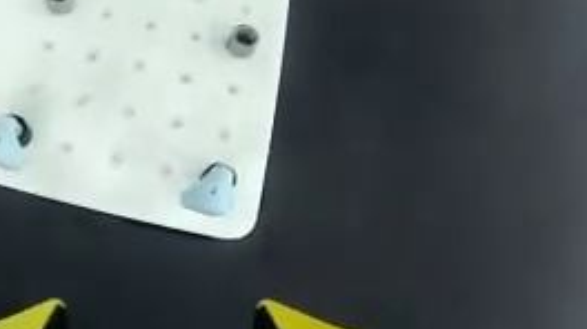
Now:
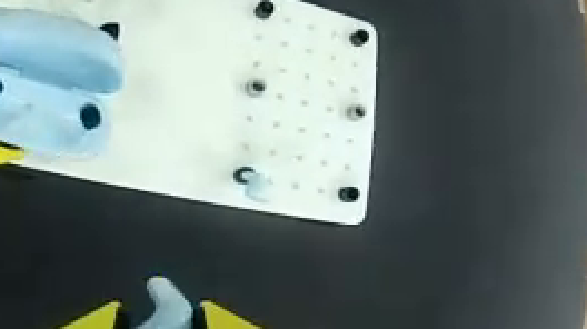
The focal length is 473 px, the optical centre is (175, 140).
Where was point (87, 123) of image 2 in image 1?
moved
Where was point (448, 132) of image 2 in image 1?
[428, 94]
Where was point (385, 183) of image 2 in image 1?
[297, 164]
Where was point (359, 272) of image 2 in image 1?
[243, 325]
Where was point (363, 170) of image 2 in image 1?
[256, 139]
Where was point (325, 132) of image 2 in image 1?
[184, 72]
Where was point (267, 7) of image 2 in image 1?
out of view
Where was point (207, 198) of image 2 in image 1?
out of view
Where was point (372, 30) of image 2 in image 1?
out of view
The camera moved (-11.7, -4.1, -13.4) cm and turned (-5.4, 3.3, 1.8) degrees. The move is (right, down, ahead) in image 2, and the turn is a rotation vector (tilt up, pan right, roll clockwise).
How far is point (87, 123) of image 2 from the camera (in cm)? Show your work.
Same point in image 1: it moved, so can't triangulate
Depth: about 15.2 cm
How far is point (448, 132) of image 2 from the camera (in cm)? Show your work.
Same point in image 1: (428, 94)
Lens distortion: too large to triangulate
Depth: about 35.4 cm
